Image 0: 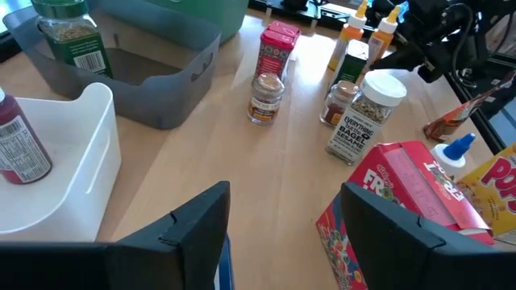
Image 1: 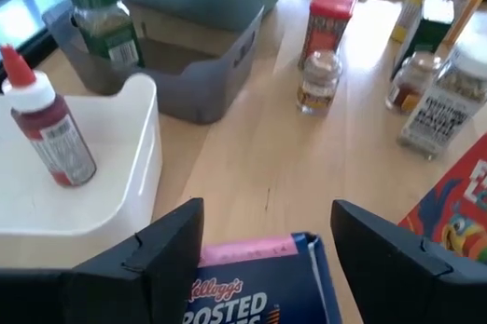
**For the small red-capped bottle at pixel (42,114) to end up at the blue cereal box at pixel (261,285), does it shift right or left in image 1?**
right

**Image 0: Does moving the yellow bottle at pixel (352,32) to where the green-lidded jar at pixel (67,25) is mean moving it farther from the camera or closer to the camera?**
closer

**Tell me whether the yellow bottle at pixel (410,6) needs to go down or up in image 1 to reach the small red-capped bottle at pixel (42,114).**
down

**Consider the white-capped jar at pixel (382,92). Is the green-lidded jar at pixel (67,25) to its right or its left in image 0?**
left

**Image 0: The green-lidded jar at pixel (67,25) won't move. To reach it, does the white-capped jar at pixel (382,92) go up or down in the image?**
up

